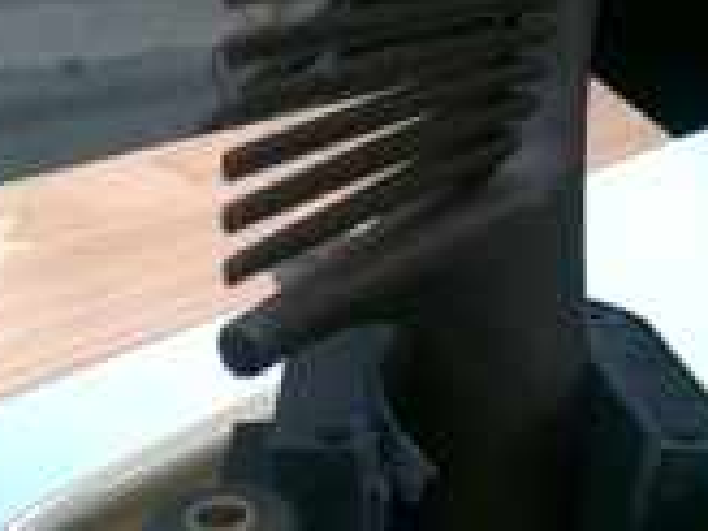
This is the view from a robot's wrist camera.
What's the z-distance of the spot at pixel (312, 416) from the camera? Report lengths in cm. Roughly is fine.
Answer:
About 8cm from the camera.
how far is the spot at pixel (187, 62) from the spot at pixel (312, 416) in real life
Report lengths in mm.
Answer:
Around 1690mm, point to point.
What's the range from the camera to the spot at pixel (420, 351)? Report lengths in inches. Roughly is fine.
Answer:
Roughly 3in.
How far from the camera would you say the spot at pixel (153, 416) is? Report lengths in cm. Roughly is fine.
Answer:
The camera is 25cm from the spot at pixel (153, 416).
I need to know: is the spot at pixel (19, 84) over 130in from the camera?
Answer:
no
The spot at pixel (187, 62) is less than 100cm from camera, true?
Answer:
no
